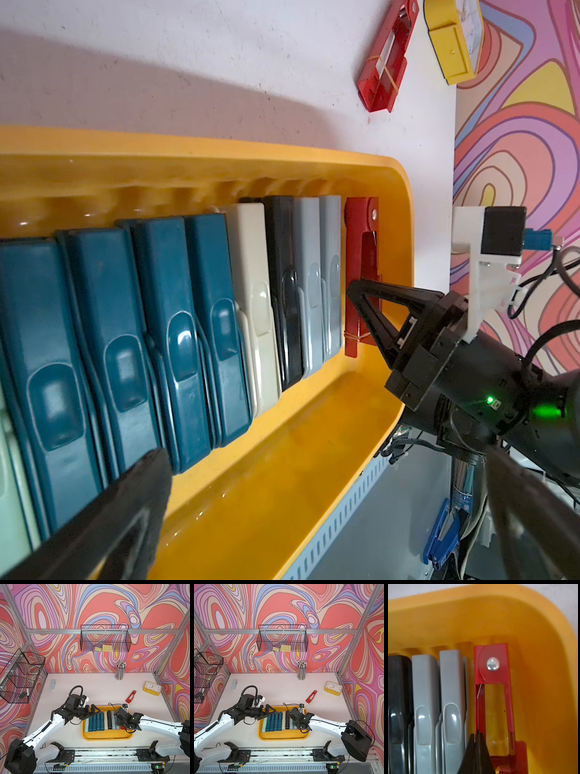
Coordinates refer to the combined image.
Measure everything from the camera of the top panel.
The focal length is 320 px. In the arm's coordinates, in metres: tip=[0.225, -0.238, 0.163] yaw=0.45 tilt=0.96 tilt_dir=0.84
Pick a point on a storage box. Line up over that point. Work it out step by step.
Storage box: pixel (283, 151)
Going straight down, the gripper lands at: (139, 370)
Offset right in the picture: about 0.063 m
Offset up in the picture: about 0.104 m
Picture right, in the arm's axes = (cos(yaw), sin(yaw)) = (cos(0.45), sin(0.45)) = (0.900, 0.435)
Picture up, in the arm's axes = (-sin(yaw), cos(yaw)) = (-0.435, 0.900)
Move = offset right * picture right + offset up * picture up = 0.063 * (0.900, 0.435) + 0.104 * (-0.435, 0.900) = (0.011, 0.121) m
Target = tip + move = (0.225, -0.238) + (0.011, 0.121) = (0.236, -0.117) m
Distance to move = sqrt(0.011^2 + 0.121^2) = 0.121 m
Lined up before moving (within 0.02 m)? 0.121 >= 0.02, so no
